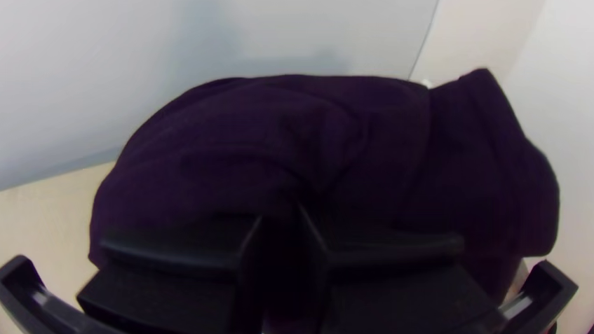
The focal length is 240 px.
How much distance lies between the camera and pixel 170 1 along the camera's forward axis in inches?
7.78

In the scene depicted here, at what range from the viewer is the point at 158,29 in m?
0.219

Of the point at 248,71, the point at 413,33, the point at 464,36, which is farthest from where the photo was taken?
the point at 464,36

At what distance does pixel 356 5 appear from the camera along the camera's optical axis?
0.301m

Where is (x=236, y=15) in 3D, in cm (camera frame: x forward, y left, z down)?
(25.2, 7.5, -18.8)

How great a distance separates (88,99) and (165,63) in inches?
5.29

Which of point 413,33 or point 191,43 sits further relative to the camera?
point 413,33

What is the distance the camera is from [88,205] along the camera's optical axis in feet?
0.773

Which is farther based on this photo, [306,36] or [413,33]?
[413,33]

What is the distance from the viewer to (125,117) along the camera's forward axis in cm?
29.4

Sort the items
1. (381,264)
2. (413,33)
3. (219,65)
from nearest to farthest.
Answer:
(381,264)
(219,65)
(413,33)

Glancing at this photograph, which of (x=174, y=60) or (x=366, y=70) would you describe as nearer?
(x=174, y=60)

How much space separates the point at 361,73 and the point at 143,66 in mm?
385

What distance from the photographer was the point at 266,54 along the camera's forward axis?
322 mm

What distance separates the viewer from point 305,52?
1.139 ft

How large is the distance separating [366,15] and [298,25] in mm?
123

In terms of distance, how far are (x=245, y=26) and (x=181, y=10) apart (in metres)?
0.087

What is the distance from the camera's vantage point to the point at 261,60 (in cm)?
32.7

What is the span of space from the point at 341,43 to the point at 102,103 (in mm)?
389

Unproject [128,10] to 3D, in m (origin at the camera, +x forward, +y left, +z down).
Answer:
(0.179, 0.192, -0.172)

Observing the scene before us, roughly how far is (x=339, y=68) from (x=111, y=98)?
15.05 inches

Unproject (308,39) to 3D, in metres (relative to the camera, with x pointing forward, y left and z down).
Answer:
(0.327, -0.019, -0.191)

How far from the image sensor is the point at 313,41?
33.5 cm
